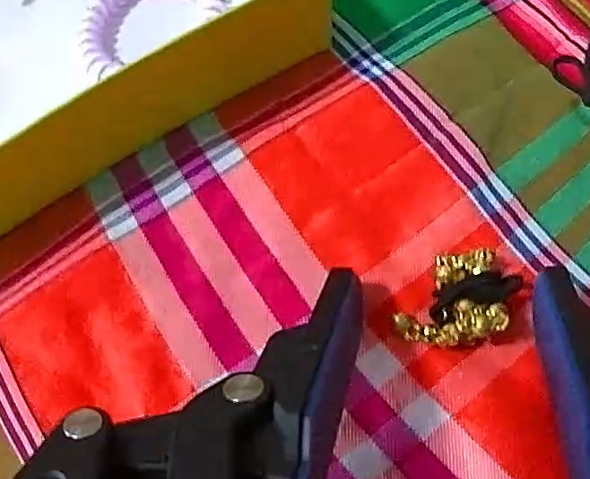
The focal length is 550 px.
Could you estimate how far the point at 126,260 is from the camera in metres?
0.14

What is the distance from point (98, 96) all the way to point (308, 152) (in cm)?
5.7

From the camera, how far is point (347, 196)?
0.14 m

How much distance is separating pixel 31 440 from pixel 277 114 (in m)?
0.11

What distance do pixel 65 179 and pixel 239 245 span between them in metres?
0.05

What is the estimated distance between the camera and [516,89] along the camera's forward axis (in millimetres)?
148

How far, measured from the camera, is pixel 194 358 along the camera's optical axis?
4.98 inches

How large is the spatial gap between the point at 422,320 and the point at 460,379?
0.02 meters

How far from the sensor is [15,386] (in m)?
0.12

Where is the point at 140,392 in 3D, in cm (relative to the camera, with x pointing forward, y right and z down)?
(12.4, -3.8, 3.6)

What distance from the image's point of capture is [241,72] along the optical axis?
146 mm

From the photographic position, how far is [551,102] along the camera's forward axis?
0.14 m

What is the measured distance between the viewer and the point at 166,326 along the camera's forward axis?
130mm

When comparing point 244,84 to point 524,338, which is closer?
point 524,338

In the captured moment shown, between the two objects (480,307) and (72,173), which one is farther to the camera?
(72,173)

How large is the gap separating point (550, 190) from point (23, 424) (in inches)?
5.95

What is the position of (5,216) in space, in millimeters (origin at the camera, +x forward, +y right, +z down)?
(136, -80, -3)

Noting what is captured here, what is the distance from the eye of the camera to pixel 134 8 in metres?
0.17

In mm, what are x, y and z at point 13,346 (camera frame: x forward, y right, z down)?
(129, -75, 30)

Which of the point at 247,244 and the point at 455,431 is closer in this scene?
the point at 455,431

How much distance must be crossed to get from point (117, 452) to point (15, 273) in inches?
3.00
